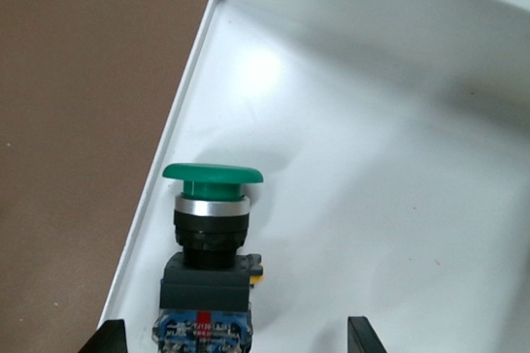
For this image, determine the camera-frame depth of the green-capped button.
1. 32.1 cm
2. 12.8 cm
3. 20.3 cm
2
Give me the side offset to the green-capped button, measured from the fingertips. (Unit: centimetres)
0.8 cm left.
